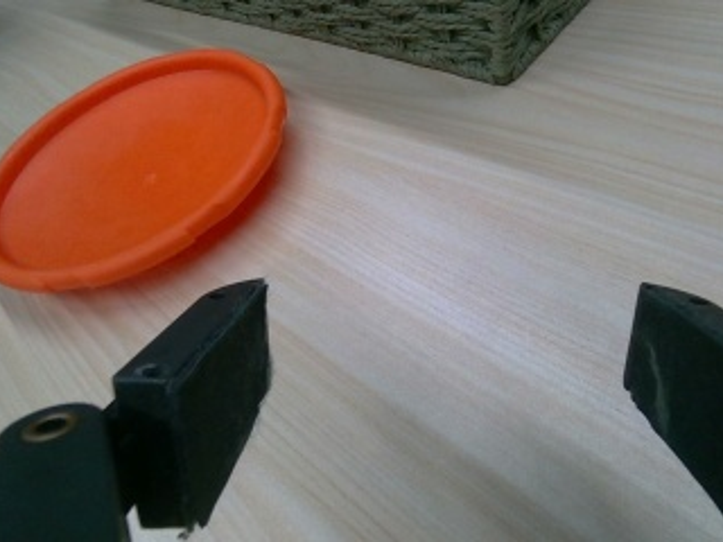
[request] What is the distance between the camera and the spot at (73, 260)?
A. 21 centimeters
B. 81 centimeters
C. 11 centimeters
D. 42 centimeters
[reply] A
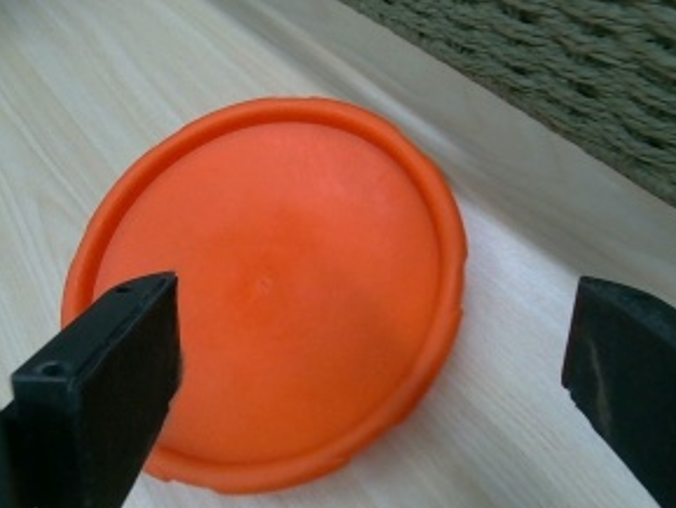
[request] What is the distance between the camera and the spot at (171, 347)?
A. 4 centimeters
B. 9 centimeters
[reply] B
